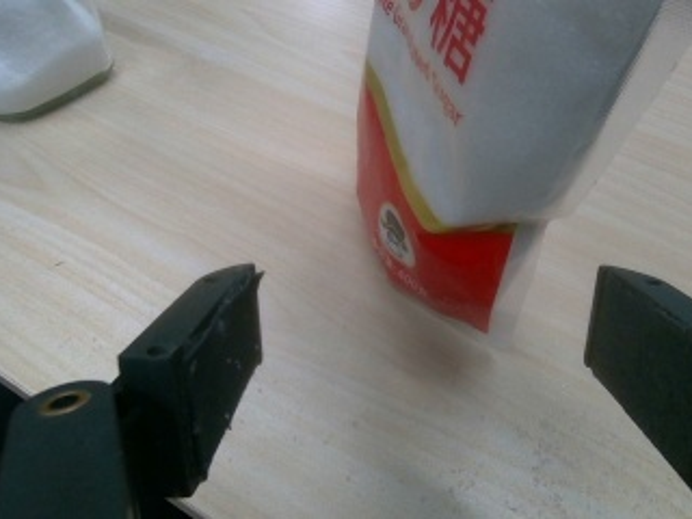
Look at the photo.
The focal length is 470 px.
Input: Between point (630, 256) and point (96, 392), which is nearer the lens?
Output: point (96, 392)
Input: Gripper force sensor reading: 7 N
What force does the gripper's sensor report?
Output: The gripper's sensor reports a force of 7 N.
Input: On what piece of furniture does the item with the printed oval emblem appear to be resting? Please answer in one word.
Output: Table
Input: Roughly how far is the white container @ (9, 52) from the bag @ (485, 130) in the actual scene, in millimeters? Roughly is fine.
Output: 230
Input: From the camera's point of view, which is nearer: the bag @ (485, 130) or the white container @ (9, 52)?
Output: bag
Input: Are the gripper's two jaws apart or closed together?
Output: The two jaws of the gripper are apart.
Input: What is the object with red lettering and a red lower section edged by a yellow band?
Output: It is a bag of sugar.
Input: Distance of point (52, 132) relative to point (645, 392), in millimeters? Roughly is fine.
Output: 263
